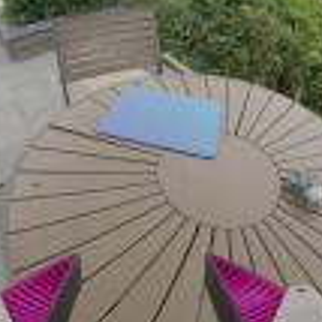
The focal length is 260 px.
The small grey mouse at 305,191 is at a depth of 0.445 m.
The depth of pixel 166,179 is 0.486 m.
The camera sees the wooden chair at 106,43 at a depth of 1.078 m.
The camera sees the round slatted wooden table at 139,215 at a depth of 0.427 m.
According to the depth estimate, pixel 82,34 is 1.015 m from the camera.
